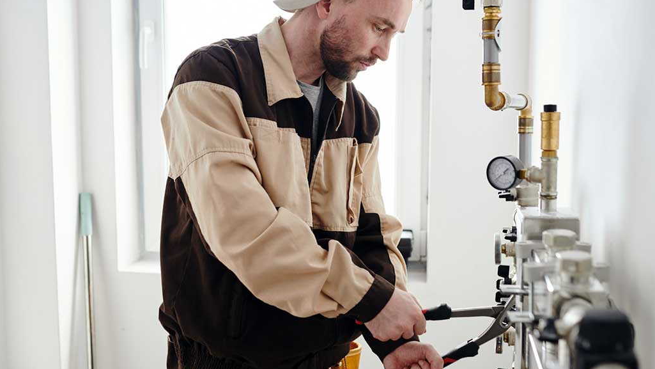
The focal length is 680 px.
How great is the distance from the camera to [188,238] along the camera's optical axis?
1.37 metres

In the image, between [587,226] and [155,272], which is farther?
[155,272]

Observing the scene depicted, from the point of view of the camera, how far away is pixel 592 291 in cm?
69

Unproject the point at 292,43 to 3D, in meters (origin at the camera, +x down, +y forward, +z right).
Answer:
(-0.30, 1.44, -0.07)

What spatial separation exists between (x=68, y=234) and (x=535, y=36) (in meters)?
1.58

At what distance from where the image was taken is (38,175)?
2.16 m

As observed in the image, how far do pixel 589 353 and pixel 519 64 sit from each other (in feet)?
5.44

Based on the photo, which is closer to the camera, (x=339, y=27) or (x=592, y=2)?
(x=592, y=2)

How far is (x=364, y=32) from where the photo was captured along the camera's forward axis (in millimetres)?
1392

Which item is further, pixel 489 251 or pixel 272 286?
pixel 489 251

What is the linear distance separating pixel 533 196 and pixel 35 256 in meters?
1.66

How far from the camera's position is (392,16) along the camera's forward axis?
138cm

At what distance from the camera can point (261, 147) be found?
1.30 meters

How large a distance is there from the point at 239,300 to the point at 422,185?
115 centimetres

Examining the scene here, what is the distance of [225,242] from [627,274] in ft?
2.08

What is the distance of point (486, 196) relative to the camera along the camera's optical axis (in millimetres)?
2110

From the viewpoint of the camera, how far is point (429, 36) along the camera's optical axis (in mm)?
2234

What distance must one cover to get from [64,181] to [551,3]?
5.16ft

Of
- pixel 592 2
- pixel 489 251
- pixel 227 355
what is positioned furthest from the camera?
pixel 489 251

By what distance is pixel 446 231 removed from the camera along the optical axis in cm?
214

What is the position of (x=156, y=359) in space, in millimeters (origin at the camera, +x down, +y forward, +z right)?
(607, 2333, -594)

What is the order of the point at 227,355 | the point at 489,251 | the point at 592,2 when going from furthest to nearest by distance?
the point at 489,251
the point at 227,355
the point at 592,2

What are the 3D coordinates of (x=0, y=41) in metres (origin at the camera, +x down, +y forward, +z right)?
(-0.46, 2.14, -1.05)
